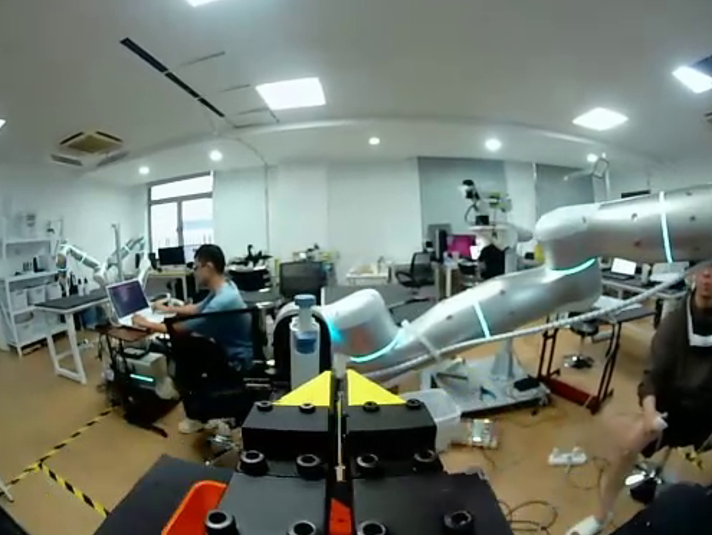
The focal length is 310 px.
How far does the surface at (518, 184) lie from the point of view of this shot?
Around 5.056 metres.

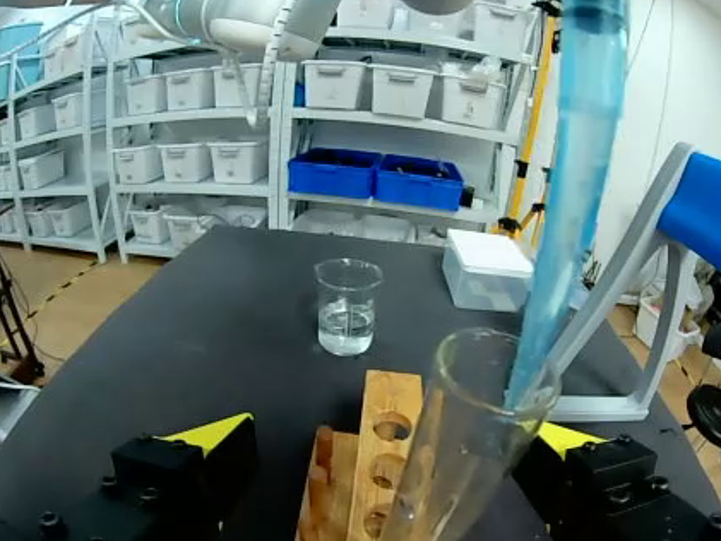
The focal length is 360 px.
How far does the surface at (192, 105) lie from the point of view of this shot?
Around 1.683 metres.

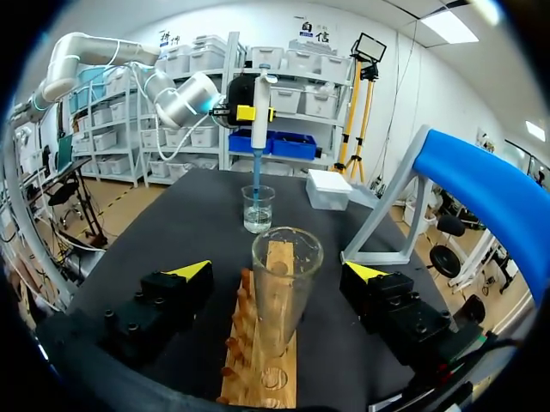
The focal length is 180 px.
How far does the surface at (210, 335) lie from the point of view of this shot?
Around 0.173 metres.

